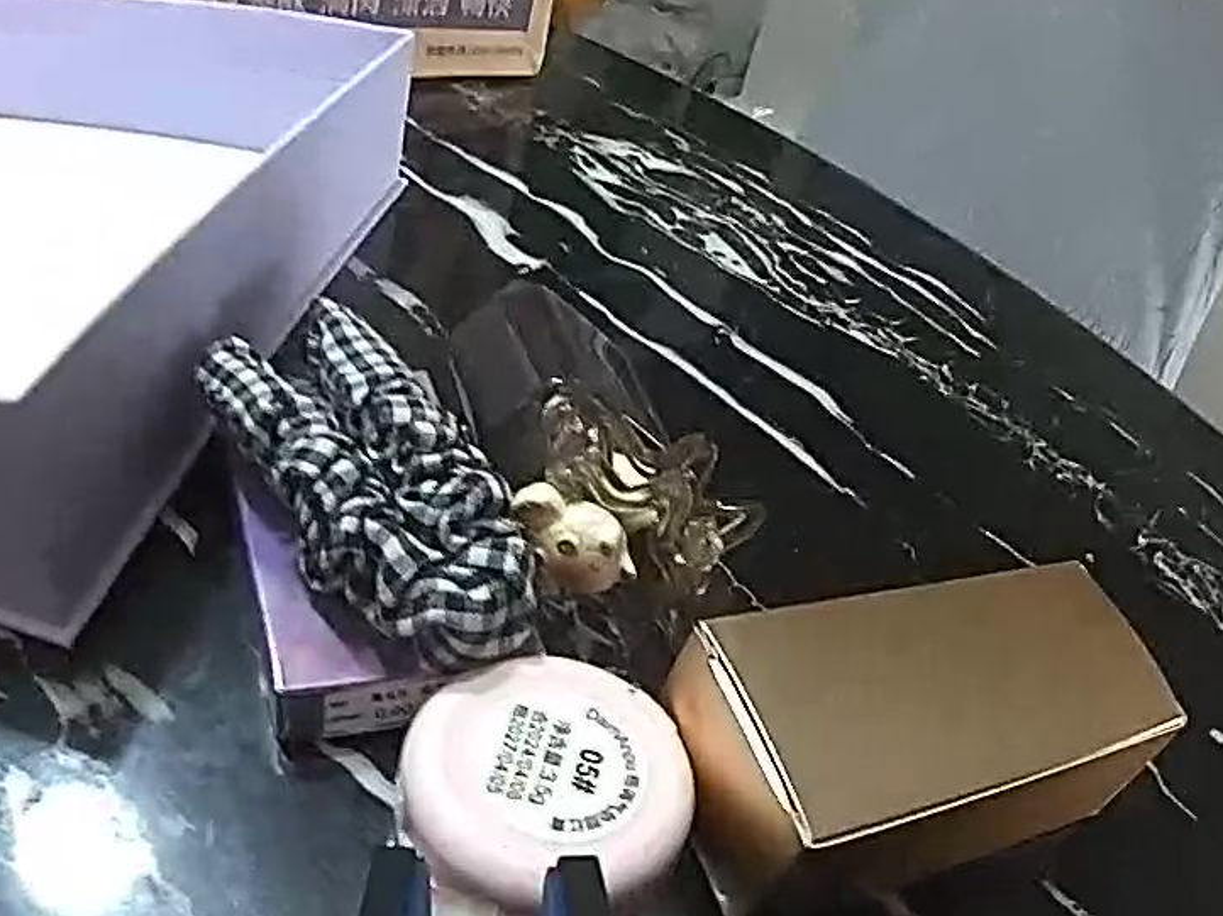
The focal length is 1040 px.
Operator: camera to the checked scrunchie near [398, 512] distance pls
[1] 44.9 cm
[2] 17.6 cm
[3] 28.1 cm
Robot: 2
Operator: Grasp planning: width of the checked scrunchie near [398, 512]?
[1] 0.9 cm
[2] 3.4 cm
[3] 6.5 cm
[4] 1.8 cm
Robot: 2
